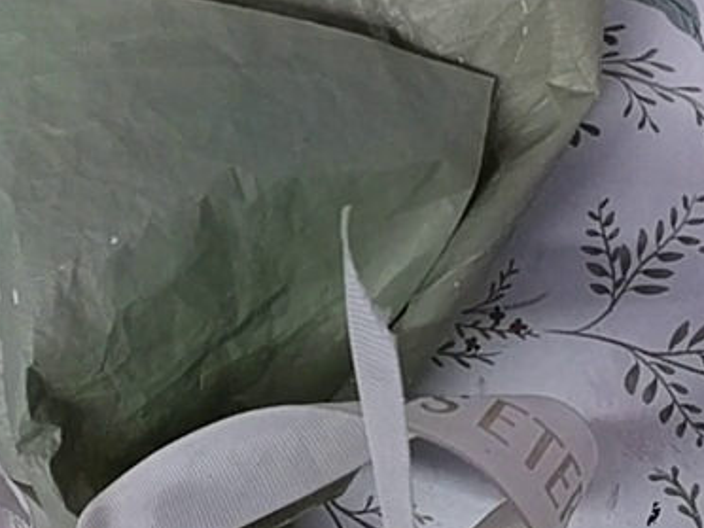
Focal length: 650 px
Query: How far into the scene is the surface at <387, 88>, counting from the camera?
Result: 12.6 cm
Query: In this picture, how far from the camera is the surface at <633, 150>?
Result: 14.7 cm
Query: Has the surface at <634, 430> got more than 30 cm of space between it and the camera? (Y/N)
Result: N
